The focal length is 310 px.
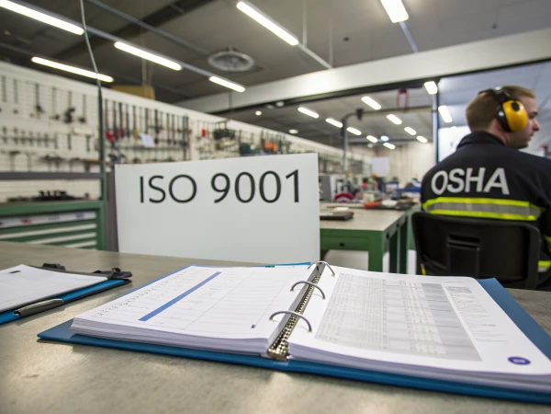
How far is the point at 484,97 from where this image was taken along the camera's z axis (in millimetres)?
1390

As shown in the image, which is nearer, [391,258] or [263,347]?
[263,347]

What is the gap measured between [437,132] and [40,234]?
4657 mm

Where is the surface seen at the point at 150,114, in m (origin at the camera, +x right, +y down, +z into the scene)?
(-1.73, -1.30, 4.55)

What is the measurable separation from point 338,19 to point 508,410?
4.92 m

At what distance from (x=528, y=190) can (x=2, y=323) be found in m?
1.44

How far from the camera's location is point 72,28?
3.30 meters

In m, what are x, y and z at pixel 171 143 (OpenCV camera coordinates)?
(-1.52, -0.95, 4.78)

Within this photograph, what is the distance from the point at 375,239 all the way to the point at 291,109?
7.50 metres

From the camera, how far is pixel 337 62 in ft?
18.8

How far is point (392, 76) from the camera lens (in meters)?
4.63

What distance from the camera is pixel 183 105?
823cm

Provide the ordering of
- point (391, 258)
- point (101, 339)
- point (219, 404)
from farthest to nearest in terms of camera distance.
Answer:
point (391, 258) → point (101, 339) → point (219, 404)

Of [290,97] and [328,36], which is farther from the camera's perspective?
[290,97]

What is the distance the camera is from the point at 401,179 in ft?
41.0

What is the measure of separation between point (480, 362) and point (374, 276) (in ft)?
0.93

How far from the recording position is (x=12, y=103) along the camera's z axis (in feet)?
10.3

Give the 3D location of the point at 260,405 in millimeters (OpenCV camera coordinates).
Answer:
(-12, 176, 275)

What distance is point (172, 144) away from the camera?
15.8 ft

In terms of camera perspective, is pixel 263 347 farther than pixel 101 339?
No

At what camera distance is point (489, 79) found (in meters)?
5.52

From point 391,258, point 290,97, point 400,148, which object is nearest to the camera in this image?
point 391,258

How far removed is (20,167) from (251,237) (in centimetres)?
321
